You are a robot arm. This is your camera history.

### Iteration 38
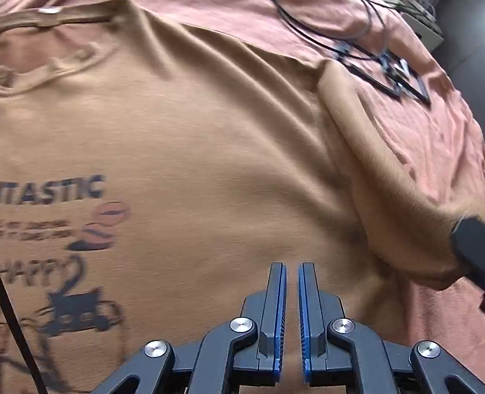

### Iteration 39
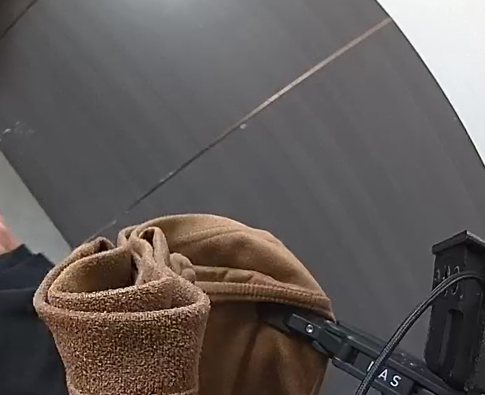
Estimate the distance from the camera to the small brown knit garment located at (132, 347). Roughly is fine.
about 9 centimeters

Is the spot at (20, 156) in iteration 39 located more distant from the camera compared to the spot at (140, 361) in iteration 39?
yes

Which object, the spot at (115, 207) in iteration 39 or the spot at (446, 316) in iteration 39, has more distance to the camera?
the spot at (115, 207) in iteration 39

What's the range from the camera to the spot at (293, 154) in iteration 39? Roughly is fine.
about 107 centimeters

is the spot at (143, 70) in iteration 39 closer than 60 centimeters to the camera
no

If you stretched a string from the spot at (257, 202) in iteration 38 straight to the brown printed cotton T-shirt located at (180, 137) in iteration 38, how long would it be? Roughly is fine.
about 7 centimeters

